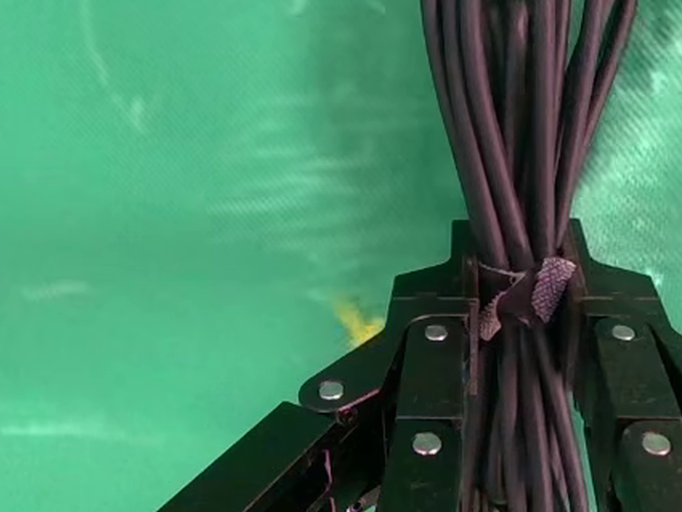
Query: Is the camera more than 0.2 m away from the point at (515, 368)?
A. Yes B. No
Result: B
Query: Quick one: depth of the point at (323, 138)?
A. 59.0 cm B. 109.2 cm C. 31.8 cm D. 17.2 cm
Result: D
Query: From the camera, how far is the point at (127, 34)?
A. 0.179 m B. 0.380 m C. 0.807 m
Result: A
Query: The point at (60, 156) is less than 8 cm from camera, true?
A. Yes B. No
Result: B
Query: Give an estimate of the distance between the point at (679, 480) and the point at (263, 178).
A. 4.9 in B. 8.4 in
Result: A
